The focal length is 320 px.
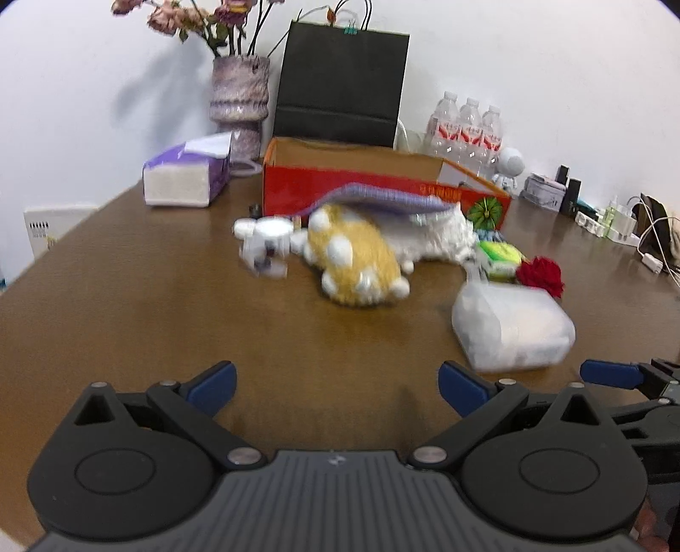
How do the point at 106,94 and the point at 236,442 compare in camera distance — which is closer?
the point at 236,442

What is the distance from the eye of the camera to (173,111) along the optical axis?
645 millimetres

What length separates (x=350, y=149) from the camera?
543 mm

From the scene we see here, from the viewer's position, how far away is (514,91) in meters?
0.643

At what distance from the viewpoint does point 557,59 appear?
57.0 centimetres

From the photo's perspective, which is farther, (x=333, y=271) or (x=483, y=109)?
(x=483, y=109)

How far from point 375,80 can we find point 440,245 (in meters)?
0.452

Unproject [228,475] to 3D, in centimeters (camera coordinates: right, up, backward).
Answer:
(-2.1, -3.7, -5.1)

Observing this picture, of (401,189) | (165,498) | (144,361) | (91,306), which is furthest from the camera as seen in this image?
(401,189)

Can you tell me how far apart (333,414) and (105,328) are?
17.5 centimetres

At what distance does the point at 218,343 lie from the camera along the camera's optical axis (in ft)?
0.650

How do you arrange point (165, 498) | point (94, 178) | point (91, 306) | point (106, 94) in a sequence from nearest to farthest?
point (165, 498) → point (91, 306) → point (106, 94) → point (94, 178)

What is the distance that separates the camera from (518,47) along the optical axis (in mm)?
568

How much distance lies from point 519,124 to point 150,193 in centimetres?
89.3

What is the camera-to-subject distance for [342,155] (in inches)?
21.59

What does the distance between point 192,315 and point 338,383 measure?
11.9cm

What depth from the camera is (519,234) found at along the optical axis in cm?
48.1

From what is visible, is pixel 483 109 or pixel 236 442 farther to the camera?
pixel 483 109

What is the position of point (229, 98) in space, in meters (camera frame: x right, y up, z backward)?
(-0.220, 0.382, -0.539)

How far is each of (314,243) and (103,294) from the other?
0.630ft

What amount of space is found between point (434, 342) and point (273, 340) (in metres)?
0.117

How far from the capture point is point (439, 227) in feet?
0.981

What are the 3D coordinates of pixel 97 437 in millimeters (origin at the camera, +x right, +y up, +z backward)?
(-56, -36, -52)
